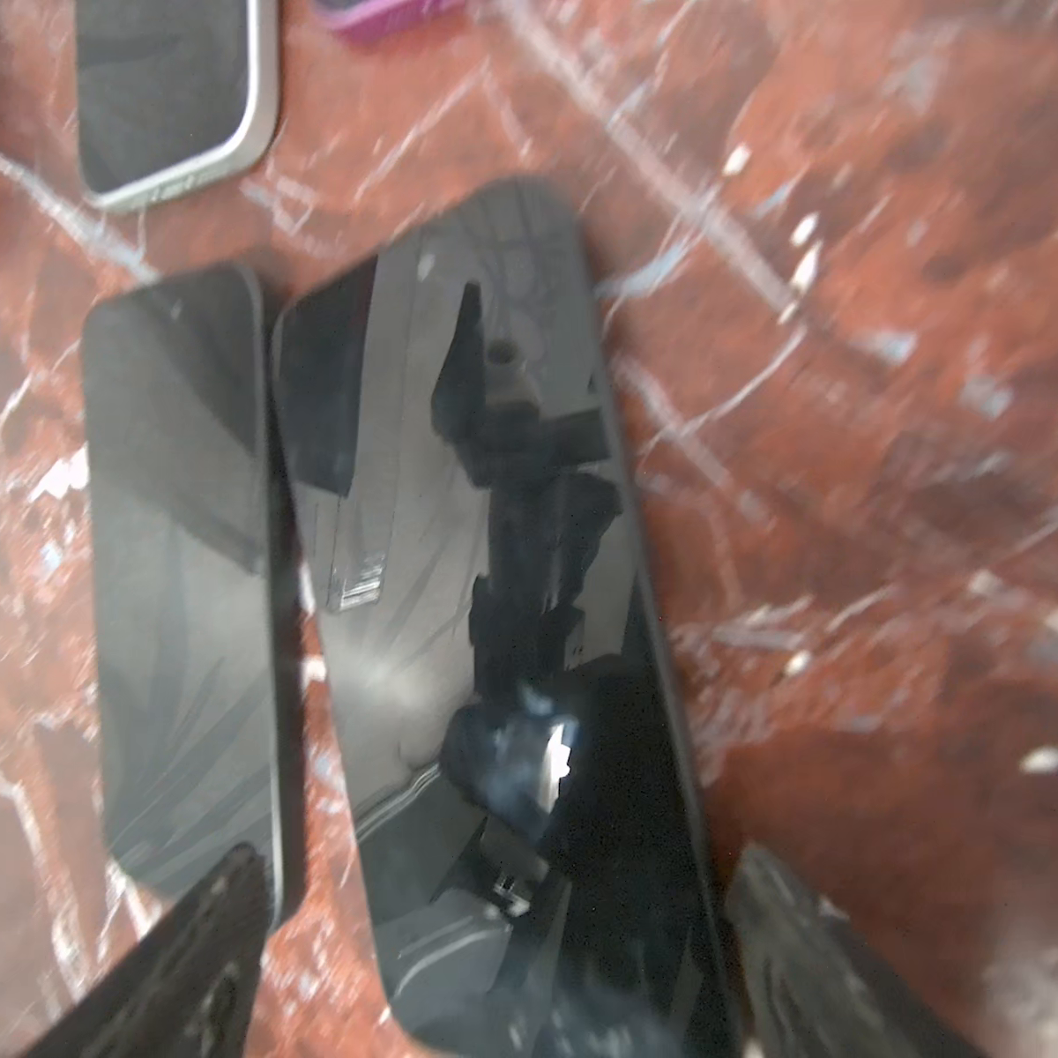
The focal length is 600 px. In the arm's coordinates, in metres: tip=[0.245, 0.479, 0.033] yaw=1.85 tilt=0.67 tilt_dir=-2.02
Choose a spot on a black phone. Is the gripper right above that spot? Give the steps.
Black phone: pixel (499, 670)
Where the gripper would land: (526, 831)
Error right in the image ≈ -0.006 m
Error up in the image ≈ 0.027 m
Image right, in the arm's axes = (cos(yaw), sin(yaw)) = (cos(1.85), sin(1.85)) = (-0.276, 0.961)
Image up, in the arm's axes = (-sin(yaw), cos(yaw)) = (-0.961, -0.276)
Move = error right · image right + error up · image up = -0.006 · (-0.276, 0.961) + 0.027 · (-0.961, -0.276) = (-0.024, -0.013) m
New position = tip + move = (0.245, 0.479) + (-0.024, -0.013) = (0.221, 0.466) m
Length of the move = √((-0.024)² + (-0.013)²) = 0.027 m
Lined up (within 0.02 m)? 0.027 ≥ 0.02, so no
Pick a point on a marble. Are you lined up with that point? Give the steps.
Marble: pixel (981, 343)
Where the gripper would land: (526, 831)
Error right in the image ≈ 0.064 m
Error up in the image ≈ 0.075 m
Image right, in the arm's axes = (cos(yaw), sin(yaw)) = (cos(1.85), sin(1.85)) = (-0.276, 0.961)
Image up, in the arm's axes = (-sin(yaw), cos(yaw)) = (-0.961, -0.276)
Move = error right · image right + error up · image up = 0.064 · (-0.276, 0.961) + 0.075 · (-0.961, -0.276) = (-0.090, 0.041) m
New position = tip + move = (0.245, 0.479) + (-0.090, 0.041) = (0.155, 0.520) m
Length of the move = √((-0.090)² + 0.041²) = 0.099 m
Lined up (within 0.02 m)? 0.099 ≥ 0.02, so no
